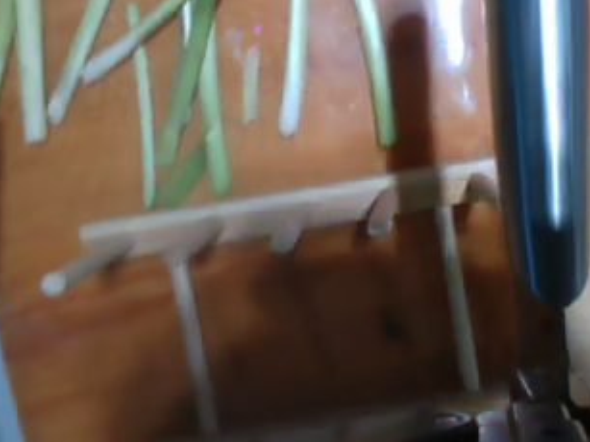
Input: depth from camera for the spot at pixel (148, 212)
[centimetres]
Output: 44.0 cm
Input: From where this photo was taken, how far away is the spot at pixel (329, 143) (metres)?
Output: 0.428 m
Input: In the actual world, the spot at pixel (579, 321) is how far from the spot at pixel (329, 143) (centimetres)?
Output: 15.0 cm
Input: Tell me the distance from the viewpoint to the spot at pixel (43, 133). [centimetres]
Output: 43.7 cm
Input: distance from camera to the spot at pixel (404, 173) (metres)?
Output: 0.425 m
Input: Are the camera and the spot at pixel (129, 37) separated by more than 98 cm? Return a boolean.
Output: false
